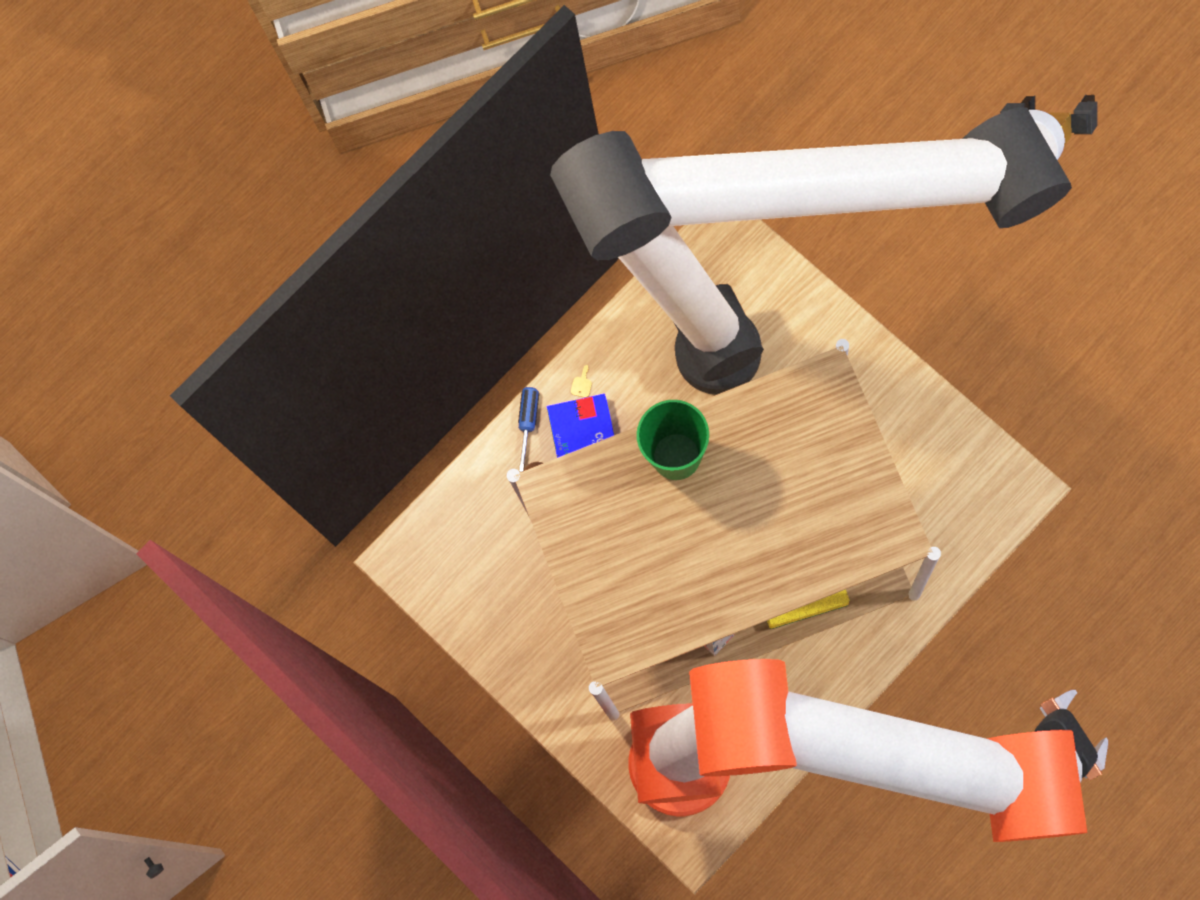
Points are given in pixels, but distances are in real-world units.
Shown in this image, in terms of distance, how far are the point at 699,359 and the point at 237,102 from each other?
152.2cm

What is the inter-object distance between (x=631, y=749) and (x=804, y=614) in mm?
275

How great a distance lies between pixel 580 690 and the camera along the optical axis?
2570 mm

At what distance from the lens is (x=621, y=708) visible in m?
2.55

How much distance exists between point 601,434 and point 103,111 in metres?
1.57

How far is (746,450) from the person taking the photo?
232.6 centimetres

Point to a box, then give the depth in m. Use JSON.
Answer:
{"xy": [579, 423], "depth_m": 2.623}

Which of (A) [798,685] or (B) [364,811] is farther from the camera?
(B) [364,811]

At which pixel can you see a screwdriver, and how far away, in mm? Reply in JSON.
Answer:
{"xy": [527, 417], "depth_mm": 2636}

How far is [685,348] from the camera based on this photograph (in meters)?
2.63

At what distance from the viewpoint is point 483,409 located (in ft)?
11.64

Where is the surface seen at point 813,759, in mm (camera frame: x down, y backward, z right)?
(312, -2032, 216)

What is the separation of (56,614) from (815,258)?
1468 millimetres

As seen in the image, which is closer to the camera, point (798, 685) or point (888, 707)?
point (798, 685)

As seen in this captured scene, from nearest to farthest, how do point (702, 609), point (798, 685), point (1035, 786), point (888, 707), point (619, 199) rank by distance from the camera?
point (619, 199)
point (1035, 786)
point (702, 609)
point (798, 685)
point (888, 707)

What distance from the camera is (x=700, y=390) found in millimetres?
2642

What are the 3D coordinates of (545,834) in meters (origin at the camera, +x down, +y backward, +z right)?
(0.644, -3.371, -0.091)

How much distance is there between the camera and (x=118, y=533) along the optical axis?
354.7 cm

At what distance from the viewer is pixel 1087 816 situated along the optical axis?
3.31m
